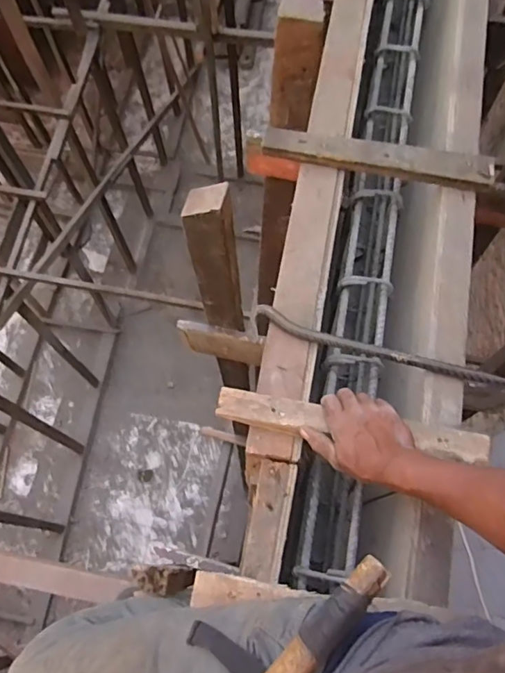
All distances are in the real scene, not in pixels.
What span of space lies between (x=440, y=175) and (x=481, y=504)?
0.508 m

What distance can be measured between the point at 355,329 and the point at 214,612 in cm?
71.6

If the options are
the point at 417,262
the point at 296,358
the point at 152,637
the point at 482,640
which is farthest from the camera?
the point at 417,262

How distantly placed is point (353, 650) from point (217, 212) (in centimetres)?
60.3

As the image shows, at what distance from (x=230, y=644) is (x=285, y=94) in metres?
1.182

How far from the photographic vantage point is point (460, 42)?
92.4cm

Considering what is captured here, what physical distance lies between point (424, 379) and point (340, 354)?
0.122 m

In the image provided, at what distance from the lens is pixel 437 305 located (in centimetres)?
73.5

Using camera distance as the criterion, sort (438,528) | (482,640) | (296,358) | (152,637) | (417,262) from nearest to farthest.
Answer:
(482,640)
(152,637)
(438,528)
(296,358)
(417,262)

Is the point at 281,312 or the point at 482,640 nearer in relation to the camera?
the point at 482,640

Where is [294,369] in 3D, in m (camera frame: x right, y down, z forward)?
(0.058, 0.048, 0.700)

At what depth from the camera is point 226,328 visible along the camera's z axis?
3.815 ft

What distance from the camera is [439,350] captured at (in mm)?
706

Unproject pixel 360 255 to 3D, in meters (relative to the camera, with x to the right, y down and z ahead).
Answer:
(0.245, -0.176, 1.186)

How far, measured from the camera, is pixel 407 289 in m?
0.922

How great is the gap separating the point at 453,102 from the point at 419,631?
0.798m

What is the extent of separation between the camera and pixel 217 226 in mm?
820

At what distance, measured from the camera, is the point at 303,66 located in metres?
1.207

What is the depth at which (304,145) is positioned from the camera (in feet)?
2.691

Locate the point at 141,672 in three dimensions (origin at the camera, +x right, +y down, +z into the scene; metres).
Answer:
(-0.110, 0.334, 0.479)

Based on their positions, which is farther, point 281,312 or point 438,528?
point 281,312

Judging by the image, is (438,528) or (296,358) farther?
(296,358)

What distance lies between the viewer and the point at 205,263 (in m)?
0.936
